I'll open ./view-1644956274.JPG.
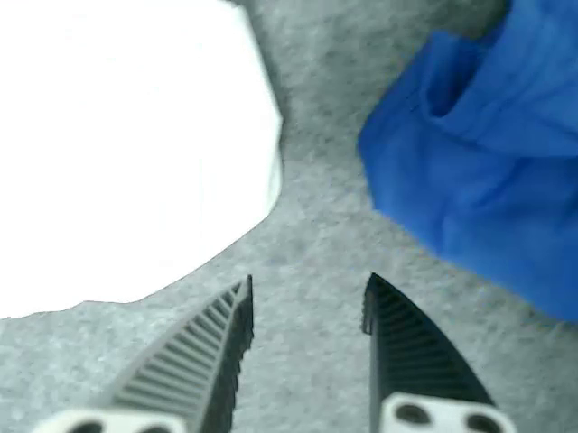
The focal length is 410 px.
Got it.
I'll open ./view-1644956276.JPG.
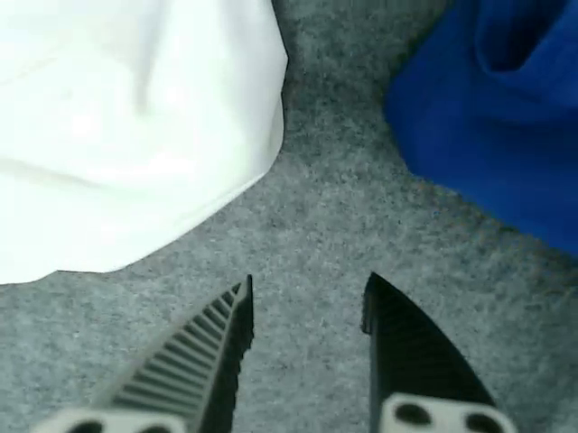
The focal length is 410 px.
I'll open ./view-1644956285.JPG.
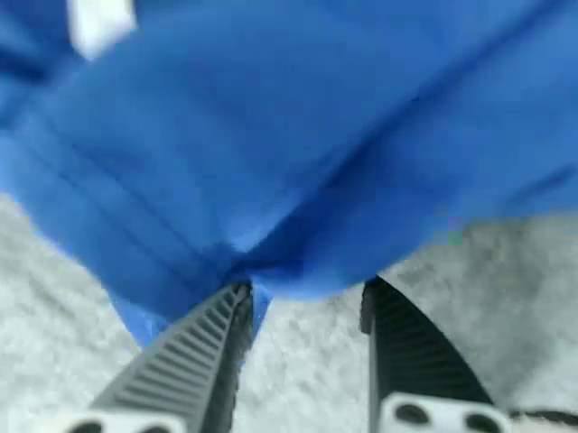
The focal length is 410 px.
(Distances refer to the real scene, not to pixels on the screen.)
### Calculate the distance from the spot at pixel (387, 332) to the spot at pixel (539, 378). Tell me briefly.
My estimate is 16.1 cm.

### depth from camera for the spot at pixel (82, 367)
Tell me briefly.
Roughly 16.3 cm.

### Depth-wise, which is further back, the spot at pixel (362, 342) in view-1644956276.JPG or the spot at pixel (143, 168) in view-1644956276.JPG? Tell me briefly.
My answer is the spot at pixel (362, 342) in view-1644956276.JPG.

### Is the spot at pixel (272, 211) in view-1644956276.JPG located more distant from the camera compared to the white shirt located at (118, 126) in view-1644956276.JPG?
Yes

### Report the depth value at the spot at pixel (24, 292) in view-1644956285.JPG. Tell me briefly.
Close to 14.1 cm.

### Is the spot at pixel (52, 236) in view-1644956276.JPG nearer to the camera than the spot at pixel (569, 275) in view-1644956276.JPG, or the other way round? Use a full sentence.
The spot at pixel (52, 236) in view-1644956276.JPG is closer to the camera.

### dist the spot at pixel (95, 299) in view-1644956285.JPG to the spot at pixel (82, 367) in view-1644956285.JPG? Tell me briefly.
Roughly 3.7 cm.

